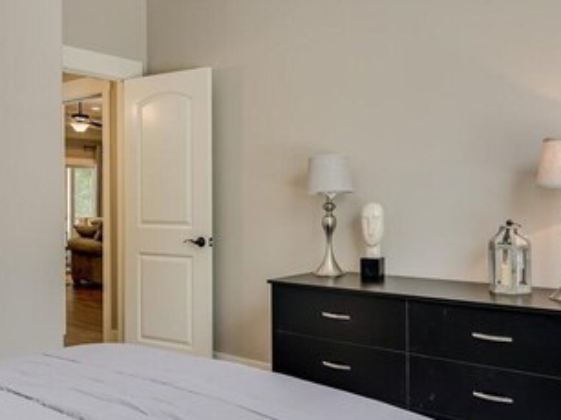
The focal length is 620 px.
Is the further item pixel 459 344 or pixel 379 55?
pixel 379 55

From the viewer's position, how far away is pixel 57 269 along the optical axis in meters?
3.16

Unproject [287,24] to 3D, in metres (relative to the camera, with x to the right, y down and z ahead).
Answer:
(0.05, -1.09, 3.61)

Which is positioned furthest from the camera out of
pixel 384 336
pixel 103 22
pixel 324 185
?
pixel 103 22

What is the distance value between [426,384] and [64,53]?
116 inches

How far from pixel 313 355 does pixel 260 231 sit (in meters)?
1.12

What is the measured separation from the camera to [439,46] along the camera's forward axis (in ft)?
9.84

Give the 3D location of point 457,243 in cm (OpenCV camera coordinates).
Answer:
(85, 16, 294)

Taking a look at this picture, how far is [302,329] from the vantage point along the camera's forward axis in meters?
2.90

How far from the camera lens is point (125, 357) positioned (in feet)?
6.15

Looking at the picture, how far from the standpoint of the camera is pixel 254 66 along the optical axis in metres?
3.79

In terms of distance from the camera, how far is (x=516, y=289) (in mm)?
2487

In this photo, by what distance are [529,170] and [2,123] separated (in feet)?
7.96

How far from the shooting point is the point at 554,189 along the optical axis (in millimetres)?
2555

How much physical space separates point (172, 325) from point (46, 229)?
1.24 meters

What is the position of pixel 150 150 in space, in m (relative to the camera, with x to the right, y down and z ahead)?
(-0.87, -0.40, 4.17)

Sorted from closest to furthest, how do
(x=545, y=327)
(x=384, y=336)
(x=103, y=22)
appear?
(x=545, y=327)
(x=384, y=336)
(x=103, y=22)

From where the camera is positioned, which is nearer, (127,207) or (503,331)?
(503,331)

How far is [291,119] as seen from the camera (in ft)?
11.9

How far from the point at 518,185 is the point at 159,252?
7.71 feet

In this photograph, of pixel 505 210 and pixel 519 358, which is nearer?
pixel 519 358

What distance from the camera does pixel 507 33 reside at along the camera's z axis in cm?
279

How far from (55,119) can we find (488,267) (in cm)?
223
